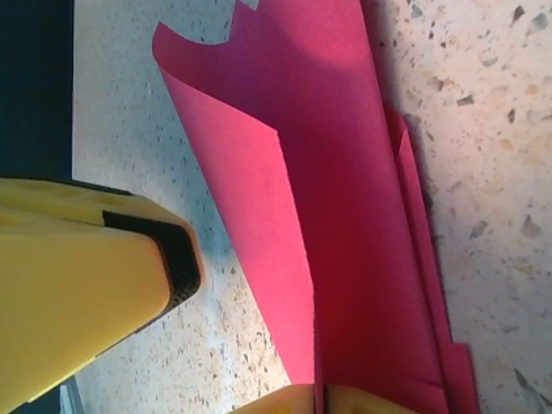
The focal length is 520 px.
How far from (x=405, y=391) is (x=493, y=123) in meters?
0.047

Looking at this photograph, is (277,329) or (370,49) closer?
(370,49)

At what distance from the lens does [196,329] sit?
196 mm

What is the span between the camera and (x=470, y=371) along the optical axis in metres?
0.076

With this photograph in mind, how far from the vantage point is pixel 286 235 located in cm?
11.6

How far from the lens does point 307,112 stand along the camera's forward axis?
110 millimetres

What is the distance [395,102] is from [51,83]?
58.9cm

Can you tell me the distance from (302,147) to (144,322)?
0.158ft

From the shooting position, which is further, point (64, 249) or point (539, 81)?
point (64, 249)

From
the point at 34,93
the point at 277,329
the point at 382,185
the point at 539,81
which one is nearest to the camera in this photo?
the point at 539,81

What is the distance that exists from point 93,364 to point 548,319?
17.22 inches

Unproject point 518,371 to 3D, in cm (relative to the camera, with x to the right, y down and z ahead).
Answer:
(3.4, 2.3, 6.9)

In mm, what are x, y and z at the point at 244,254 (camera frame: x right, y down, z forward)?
(-8, 13, 136)

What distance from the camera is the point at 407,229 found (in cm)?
8.6

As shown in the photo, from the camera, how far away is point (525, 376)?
6.8cm

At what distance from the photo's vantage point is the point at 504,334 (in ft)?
0.233

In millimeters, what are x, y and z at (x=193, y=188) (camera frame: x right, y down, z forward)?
(-31, -7, 197)

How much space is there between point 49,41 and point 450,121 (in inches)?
24.02

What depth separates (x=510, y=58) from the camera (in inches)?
2.78

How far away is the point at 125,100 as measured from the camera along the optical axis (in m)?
0.315

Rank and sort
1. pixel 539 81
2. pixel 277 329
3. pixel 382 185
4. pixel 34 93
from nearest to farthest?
pixel 539 81 → pixel 382 185 → pixel 277 329 → pixel 34 93

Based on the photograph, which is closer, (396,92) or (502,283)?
(502,283)
